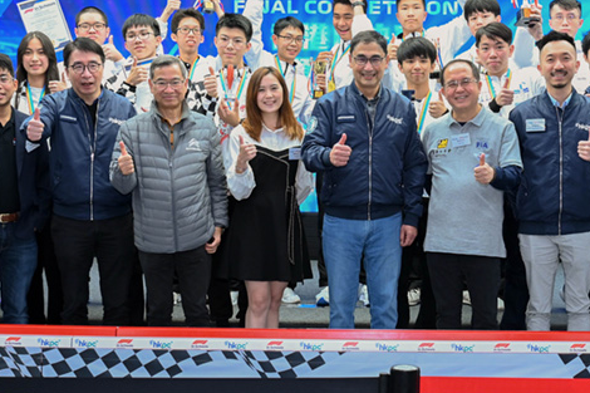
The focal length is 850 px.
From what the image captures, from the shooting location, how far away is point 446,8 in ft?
24.2

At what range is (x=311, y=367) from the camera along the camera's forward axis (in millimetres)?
2267

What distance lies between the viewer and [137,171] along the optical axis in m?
3.98

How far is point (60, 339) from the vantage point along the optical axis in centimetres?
262

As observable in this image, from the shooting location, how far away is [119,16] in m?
7.62

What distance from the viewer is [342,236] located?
388 cm

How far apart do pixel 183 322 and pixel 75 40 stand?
1.58m

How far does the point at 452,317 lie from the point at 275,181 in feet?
3.45

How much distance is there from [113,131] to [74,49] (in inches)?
16.8

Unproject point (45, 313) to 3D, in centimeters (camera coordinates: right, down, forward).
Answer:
(-140, 66, 486)

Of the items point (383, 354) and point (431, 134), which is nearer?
point (383, 354)

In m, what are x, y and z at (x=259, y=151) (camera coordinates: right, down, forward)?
(-0.17, -0.22, 4.06)

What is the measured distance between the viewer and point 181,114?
13.3 feet

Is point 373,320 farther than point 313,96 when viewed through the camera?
No

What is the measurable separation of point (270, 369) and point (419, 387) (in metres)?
0.51

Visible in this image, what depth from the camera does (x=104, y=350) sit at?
90.2 inches

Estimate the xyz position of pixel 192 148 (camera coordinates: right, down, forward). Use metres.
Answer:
(-0.47, -0.22, 3.97)

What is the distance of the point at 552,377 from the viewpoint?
2.22 meters

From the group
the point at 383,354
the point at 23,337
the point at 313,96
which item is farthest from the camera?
the point at 313,96

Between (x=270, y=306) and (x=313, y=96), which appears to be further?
(x=313, y=96)

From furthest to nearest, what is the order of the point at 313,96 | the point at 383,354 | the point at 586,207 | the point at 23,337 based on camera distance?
the point at 313,96 > the point at 586,207 > the point at 23,337 > the point at 383,354

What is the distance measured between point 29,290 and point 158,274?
863mm

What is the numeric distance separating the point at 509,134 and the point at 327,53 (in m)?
1.70
